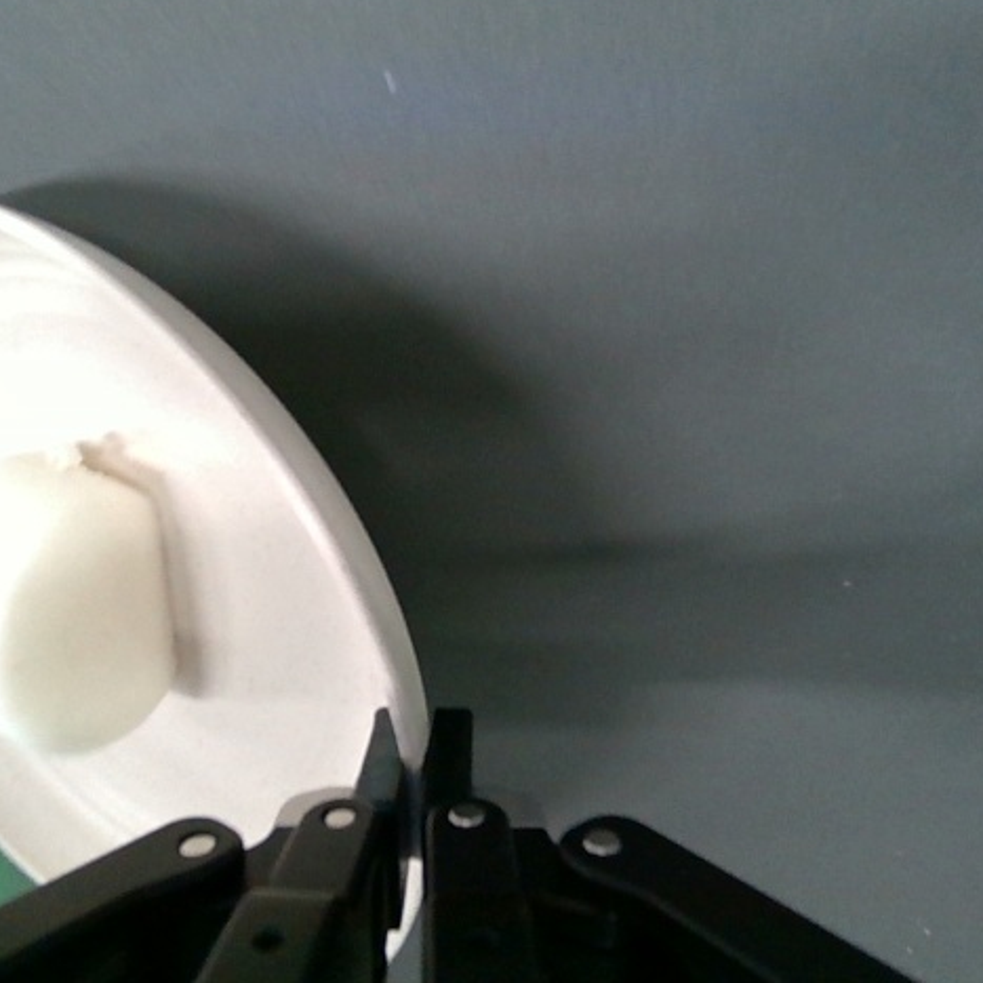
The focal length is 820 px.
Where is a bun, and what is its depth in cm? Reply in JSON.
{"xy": [45, 605], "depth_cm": 15.8}
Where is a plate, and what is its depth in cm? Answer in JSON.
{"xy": [266, 584], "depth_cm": 16.7}
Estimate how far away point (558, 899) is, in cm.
10.8
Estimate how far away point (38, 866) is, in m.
0.205
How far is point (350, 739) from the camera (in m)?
0.171
